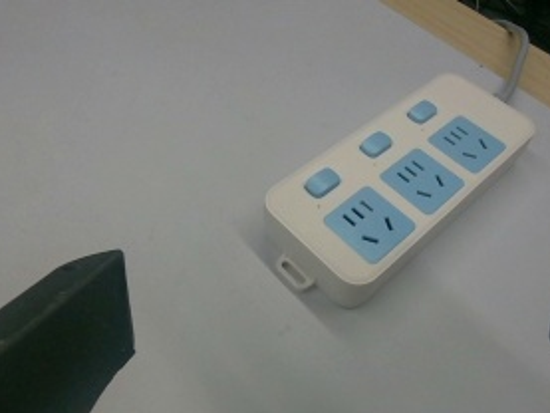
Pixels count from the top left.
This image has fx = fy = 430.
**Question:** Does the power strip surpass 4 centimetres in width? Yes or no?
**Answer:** Yes

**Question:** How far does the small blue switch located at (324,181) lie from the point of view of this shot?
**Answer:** 21.9 centimetres

